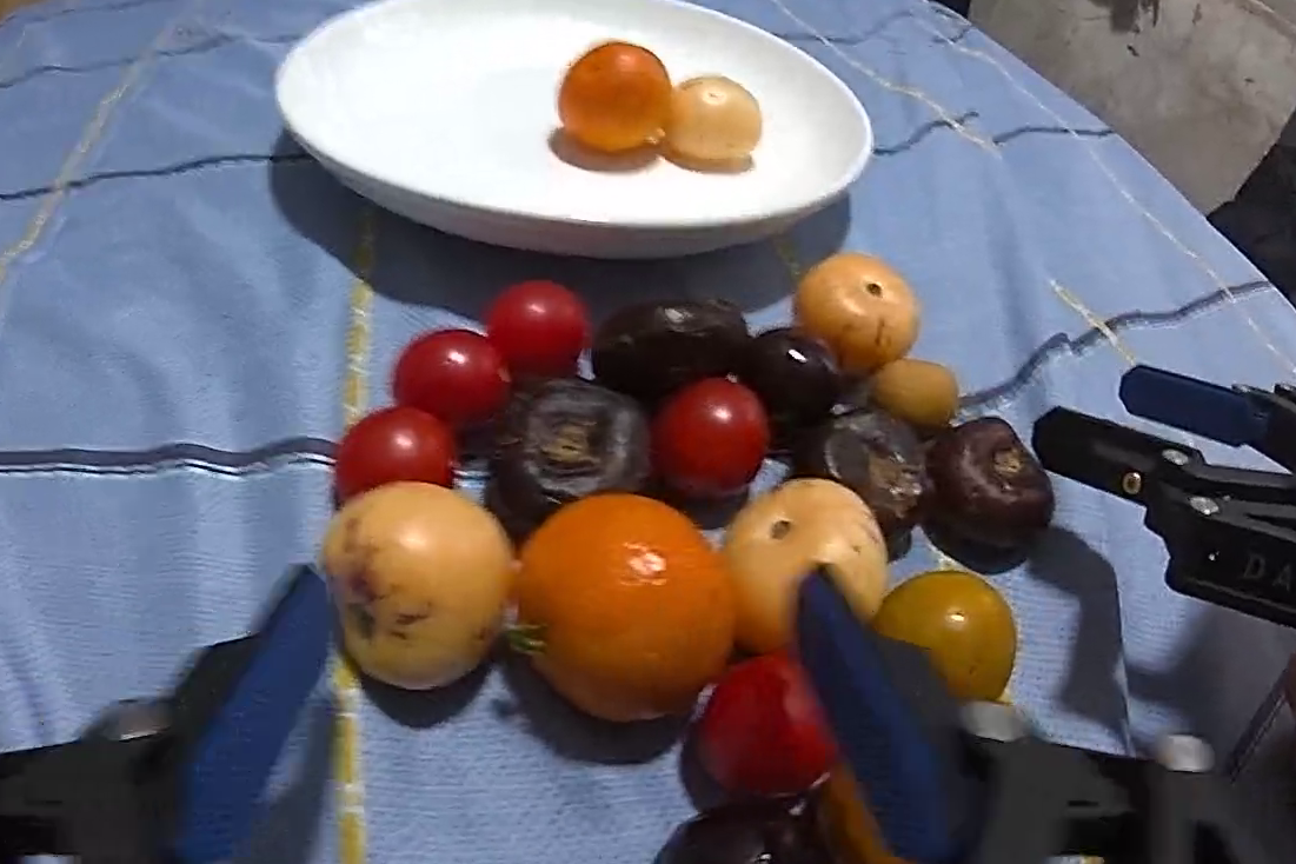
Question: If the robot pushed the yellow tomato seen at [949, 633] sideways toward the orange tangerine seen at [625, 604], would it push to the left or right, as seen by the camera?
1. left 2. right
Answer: 1

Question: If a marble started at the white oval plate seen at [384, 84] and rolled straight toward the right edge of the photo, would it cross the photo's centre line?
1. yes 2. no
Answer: 1

